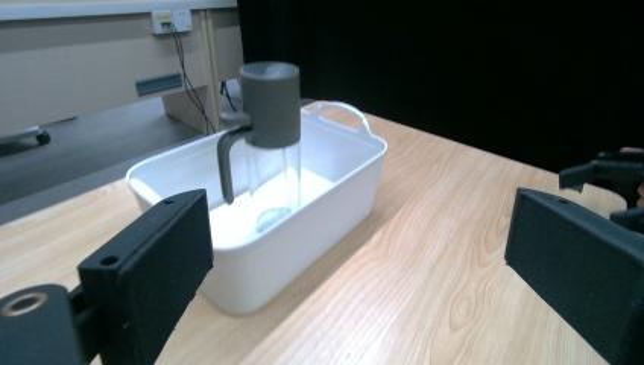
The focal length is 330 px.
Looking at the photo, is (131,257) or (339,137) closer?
(131,257)

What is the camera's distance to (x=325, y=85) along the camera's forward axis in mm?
1636

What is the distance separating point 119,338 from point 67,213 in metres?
0.446

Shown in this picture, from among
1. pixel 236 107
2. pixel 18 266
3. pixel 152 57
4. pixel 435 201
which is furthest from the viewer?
pixel 236 107

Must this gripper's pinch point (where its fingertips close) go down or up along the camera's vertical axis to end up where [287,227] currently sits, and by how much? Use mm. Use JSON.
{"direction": "down", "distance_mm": 31}

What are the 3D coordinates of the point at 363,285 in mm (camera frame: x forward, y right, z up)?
(341, 43, -106)

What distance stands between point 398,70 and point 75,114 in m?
1.290

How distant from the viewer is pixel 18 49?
3.623 ft

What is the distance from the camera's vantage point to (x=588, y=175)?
40.6 centimetres

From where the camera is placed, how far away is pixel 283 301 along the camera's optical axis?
0.319 metres

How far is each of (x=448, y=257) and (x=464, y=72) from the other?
2.985ft

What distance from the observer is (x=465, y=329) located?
30.4 centimetres

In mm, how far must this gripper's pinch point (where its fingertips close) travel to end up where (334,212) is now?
232

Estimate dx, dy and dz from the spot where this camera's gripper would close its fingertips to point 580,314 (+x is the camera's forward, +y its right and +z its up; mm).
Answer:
(-40, 48, -22)

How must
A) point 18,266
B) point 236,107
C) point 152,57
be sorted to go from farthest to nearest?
point 236,107
point 152,57
point 18,266

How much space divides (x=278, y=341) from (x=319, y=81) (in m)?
1.510

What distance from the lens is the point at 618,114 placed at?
0.859m

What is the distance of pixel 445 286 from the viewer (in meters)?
0.344

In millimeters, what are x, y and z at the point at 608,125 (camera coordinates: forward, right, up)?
(884, 773, 155)

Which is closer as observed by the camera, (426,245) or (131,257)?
(131,257)

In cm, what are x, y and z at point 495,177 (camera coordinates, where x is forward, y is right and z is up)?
(53.2, 28.1, 0.9)

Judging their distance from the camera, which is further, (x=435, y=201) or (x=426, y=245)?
(x=435, y=201)

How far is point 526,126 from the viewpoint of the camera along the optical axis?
1.027 m

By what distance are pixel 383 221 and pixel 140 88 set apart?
1.423 metres

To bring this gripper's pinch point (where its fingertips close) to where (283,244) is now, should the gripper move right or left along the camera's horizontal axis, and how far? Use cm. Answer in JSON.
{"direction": "left", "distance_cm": 4.4}

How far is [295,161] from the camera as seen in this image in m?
0.351

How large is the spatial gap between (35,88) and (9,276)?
1194mm
